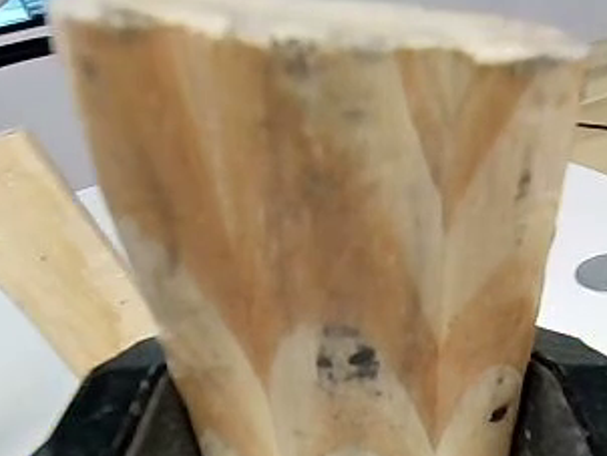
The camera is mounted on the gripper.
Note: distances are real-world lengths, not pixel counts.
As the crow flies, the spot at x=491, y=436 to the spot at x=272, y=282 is 3.4 centimeters.
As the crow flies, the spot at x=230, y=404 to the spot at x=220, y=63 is 3.7 centimeters.
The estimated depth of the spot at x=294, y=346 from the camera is 6.3 centimeters.
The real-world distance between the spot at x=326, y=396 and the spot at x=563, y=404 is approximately 2.6 centimeters.
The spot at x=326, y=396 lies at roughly 6.5 centimeters from the camera.
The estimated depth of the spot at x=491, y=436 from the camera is 7.1 centimeters.
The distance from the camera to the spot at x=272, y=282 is 6.1 centimeters.
